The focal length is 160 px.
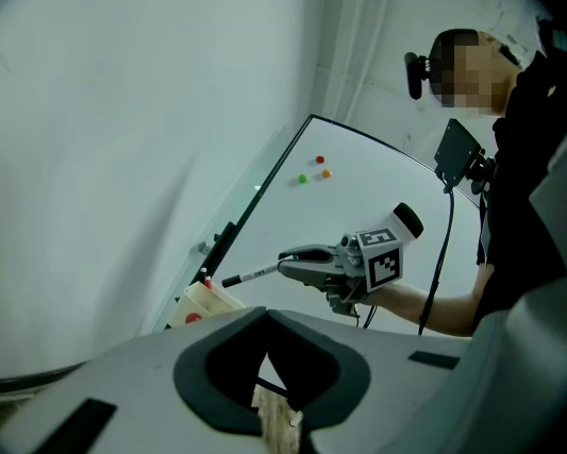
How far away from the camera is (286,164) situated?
500 millimetres

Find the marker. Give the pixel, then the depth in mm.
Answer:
(251, 273), 257 mm

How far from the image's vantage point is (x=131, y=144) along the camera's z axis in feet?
1.158

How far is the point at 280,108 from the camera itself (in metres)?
1.276

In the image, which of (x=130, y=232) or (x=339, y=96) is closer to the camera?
(x=130, y=232)

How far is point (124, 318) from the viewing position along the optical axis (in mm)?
539

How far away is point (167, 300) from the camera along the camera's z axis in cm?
88.2

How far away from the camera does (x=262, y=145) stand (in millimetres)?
1283

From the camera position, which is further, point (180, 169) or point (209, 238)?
point (209, 238)

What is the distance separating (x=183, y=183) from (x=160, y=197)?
0.140 m

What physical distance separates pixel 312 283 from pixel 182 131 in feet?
2.391

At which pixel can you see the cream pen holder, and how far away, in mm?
[205, 303], 302 mm

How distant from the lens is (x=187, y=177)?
0.682 metres

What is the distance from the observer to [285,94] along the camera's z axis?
1.227m

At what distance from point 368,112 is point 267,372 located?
2.948 metres

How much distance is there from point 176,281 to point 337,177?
3.662ft

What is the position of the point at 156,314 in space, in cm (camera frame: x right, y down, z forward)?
(-83.1, 59.3, 80.1)

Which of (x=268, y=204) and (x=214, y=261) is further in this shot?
(x=268, y=204)

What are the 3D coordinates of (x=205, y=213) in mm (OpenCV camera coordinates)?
(-496, -90, 954)
